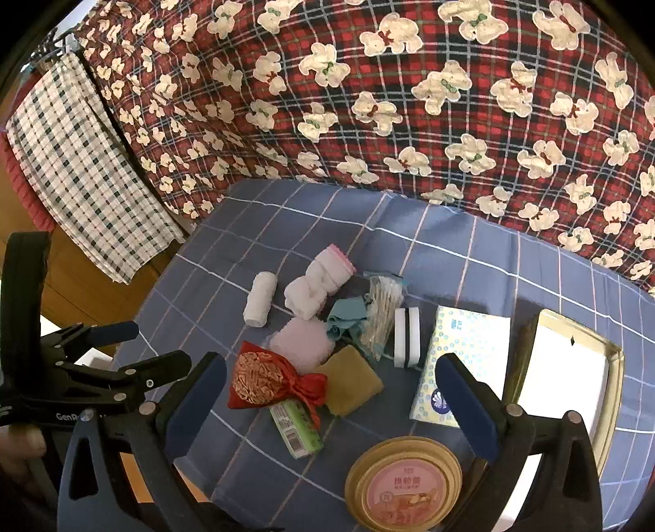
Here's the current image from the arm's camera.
How far away from the viewer does point column 248, row 267 sit? [centimeters] Leave out the unit.
=> 41.9
Point column 489, row 232 is less than 16cm from camera, true? Yes or no?
=> no
Find the difference in distance from the camera, point column 155, row 201 versus point column 401, row 221. [centimeters] Leave out the unit.
=> 35.8
Point column 275, row 295 — depth? [centimeters] Leave out the unit.
=> 37.6
